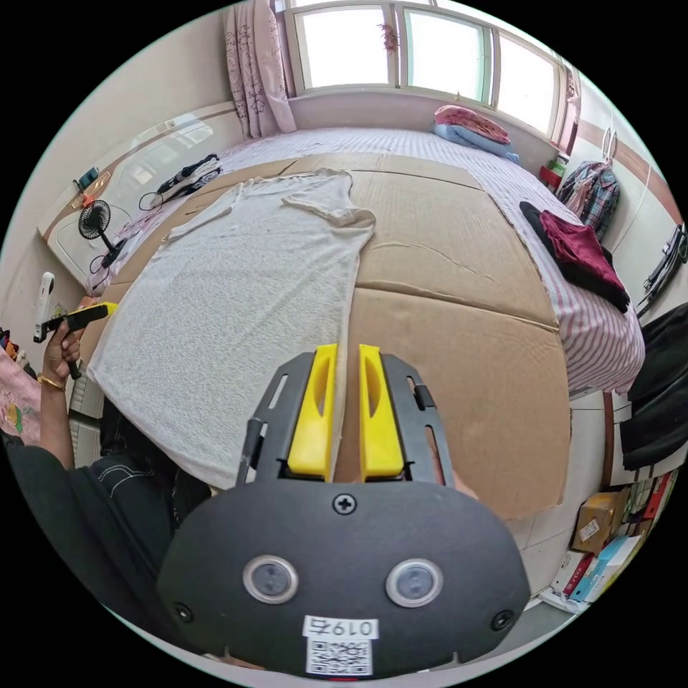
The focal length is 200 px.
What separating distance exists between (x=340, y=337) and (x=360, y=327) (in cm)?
4.0

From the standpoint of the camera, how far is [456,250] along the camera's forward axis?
15.21 inches

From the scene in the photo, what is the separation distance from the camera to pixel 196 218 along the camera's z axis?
1.842 ft

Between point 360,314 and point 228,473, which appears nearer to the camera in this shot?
point 228,473

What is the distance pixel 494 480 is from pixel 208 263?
2.383 ft

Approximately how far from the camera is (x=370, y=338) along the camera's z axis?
30.3cm

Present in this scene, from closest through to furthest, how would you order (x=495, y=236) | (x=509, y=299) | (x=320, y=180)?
1. (x=509, y=299)
2. (x=495, y=236)
3. (x=320, y=180)

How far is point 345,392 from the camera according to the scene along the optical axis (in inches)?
10.52

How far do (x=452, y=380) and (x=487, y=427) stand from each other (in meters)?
0.089

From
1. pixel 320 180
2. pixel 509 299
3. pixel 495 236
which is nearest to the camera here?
pixel 509 299

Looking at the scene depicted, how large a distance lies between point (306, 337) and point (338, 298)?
85mm

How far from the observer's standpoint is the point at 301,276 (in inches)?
14.21

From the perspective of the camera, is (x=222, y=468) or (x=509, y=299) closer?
(x=222, y=468)

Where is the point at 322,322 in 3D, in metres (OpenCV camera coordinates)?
(-0.035, -0.043, 0.311)

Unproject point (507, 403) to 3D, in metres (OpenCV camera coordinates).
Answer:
(0.250, 0.081, 0.247)

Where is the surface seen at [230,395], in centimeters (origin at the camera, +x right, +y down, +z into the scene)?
(-17.5, 6.9, 27.4)

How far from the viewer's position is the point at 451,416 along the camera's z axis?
24.9 cm

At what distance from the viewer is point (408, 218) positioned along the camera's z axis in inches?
17.56

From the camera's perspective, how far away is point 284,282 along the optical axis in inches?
14.12

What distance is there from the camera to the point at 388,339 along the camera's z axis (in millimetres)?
301

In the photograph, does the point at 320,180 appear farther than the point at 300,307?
Yes

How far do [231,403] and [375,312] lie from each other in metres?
0.267

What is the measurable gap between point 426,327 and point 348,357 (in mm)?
134
